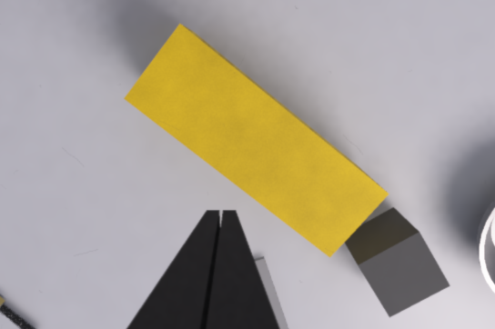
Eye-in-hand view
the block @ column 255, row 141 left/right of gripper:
right
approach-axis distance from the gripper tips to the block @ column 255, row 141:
4 inches
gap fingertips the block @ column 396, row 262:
7 inches
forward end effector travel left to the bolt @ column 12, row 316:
6 inches
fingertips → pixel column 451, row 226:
10 inches
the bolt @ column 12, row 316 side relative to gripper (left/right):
left
